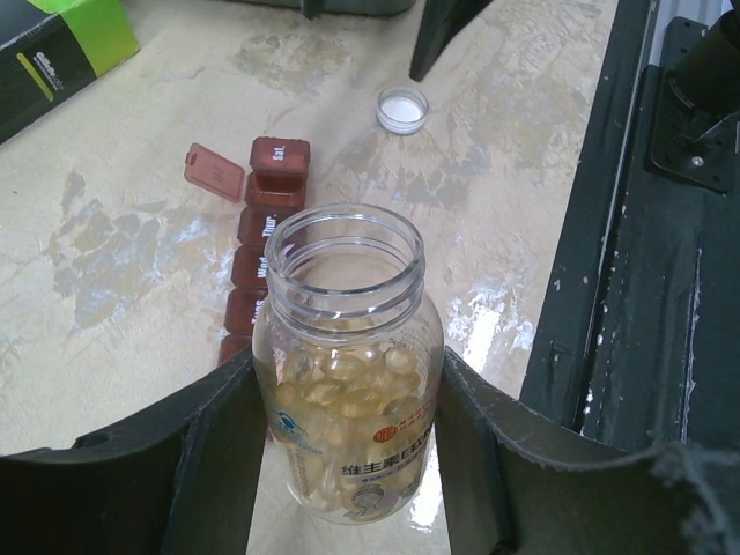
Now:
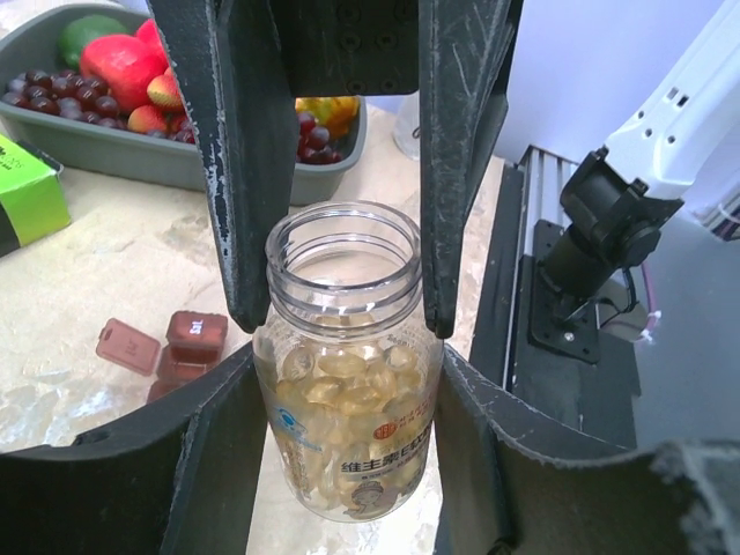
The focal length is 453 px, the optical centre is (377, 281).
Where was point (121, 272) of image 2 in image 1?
[197, 100]
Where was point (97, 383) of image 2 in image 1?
[191, 212]
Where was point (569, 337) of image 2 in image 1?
[697, 161]
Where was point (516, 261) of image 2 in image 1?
[636, 75]
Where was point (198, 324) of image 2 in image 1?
[280, 150]
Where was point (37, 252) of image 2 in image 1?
[113, 82]
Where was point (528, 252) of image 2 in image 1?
[655, 62]
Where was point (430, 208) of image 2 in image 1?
moved
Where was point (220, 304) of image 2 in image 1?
[300, 131]
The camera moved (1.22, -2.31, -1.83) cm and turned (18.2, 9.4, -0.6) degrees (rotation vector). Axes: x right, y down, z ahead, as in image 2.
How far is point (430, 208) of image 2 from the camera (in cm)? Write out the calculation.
Match in image 1: it moved, so can't triangulate
Depth: about 8.5 cm
